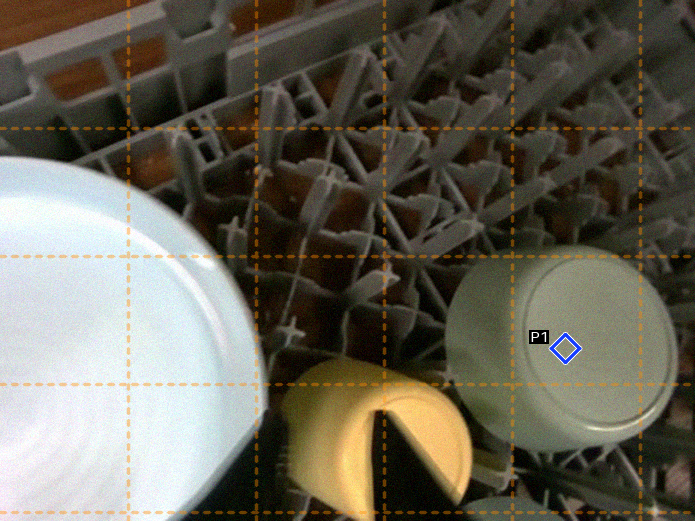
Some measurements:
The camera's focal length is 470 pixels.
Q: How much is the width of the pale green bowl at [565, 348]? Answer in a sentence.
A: A gripper closing on the pale green bowl at [565, 348] needs an opening of about 0.114 metres.
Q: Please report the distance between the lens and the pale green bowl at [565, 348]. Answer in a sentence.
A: The estimated depth of the pale green bowl at [565, 348] from the camera is 0.222 metres.
